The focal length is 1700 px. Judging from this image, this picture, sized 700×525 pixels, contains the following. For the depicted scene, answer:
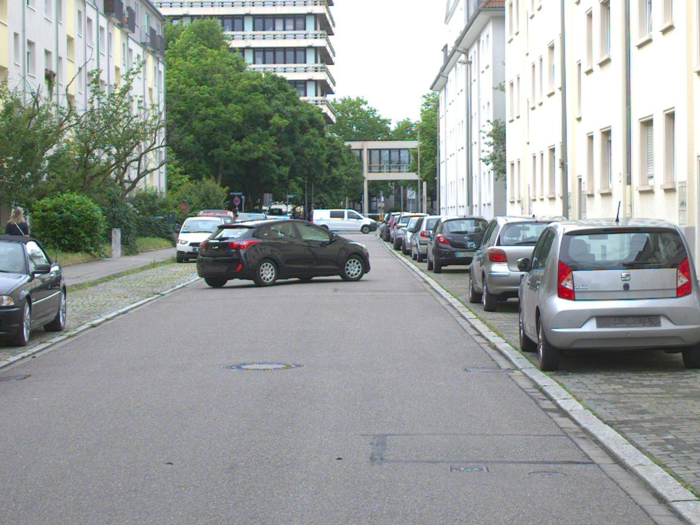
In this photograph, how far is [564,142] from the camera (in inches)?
1987

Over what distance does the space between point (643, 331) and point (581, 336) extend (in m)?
0.58

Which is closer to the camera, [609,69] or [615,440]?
[615,440]

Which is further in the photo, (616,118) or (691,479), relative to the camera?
(616,118)

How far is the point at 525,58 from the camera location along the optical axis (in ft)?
212

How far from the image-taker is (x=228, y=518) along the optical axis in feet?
28.3

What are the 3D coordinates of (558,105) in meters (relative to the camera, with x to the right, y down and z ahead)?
(6.44, -4.81, 52.29)

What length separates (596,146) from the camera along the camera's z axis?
4363 cm

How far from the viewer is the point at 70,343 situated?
21.5 m

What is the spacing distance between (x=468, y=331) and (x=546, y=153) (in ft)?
119

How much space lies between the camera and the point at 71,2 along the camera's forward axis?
7580cm

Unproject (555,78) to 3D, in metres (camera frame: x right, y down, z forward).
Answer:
(6.74, -5.98, 55.46)

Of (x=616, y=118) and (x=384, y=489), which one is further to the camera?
(x=616, y=118)

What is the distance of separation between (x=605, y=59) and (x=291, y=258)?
11.0m

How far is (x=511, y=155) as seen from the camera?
7170cm

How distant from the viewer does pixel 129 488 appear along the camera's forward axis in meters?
9.51

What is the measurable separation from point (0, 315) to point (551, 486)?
10.3 meters

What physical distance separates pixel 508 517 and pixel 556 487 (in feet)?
3.31

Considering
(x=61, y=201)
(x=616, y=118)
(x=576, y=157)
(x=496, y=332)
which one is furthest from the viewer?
(x=61, y=201)

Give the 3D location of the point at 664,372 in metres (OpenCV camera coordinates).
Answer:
(3.05, 1.06, 16.45)

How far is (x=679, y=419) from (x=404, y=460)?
3065 millimetres

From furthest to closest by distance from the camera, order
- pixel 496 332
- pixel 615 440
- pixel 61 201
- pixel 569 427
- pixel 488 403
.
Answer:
pixel 61 201
pixel 496 332
pixel 488 403
pixel 569 427
pixel 615 440

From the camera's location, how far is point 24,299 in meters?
21.2
